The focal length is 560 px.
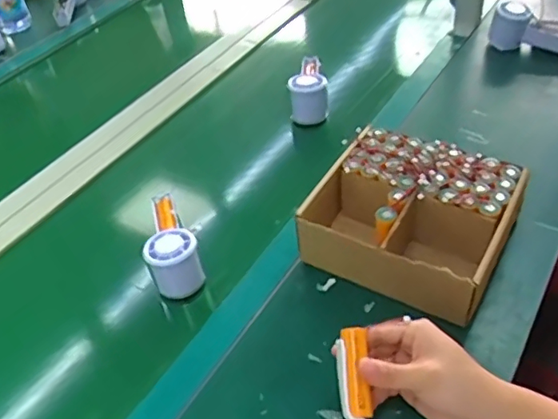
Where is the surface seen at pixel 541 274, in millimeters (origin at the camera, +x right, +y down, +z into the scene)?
(287, 71, 612)

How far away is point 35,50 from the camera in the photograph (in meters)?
1.167

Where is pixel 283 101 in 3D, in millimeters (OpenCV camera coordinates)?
(7, -170, 885)

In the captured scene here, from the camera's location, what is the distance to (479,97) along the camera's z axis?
95.2cm

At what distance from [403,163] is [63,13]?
91.6 cm

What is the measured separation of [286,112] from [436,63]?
0.277m

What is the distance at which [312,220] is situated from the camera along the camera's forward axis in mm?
589

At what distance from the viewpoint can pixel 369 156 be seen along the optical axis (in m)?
0.645

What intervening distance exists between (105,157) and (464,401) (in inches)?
24.83

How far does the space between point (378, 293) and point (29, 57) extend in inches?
36.40

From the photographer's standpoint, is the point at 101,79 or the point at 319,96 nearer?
the point at 319,96

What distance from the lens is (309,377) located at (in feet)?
1.735

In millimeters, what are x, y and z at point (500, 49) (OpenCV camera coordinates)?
(372, -269, 942)

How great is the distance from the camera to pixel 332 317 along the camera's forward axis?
0.581 meters

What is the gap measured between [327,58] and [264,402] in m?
1.651

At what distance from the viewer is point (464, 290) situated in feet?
1.677

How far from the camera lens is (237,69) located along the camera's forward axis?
2.912 ft

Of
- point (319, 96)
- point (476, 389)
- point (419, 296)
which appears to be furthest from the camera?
point (319, 96)

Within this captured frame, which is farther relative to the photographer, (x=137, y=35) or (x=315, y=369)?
(x=137, y=35)

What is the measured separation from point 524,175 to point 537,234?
0.298 feet

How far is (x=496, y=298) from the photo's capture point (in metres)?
0.567

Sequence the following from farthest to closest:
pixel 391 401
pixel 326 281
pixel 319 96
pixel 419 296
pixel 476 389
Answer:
pixel 319 96, pixel 326 281, pixel 419 296, pixel 391 401, pixel 476 389

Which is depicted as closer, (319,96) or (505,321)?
(505,321)
